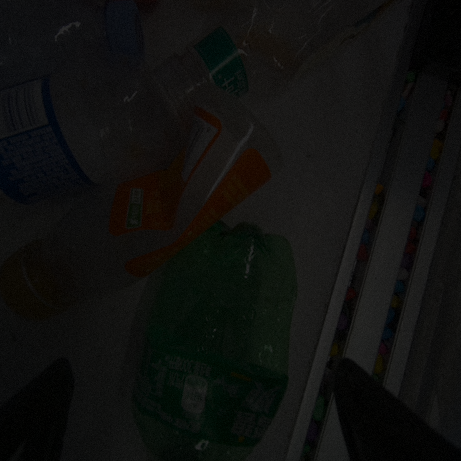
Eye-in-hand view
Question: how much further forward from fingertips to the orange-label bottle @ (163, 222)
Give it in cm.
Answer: 4.5 centimetres

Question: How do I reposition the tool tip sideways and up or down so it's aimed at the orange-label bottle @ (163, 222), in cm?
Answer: left by 1.8 centimetres, up by 3.6 centimetres

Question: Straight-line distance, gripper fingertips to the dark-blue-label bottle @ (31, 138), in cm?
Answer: 12.7 centimetres

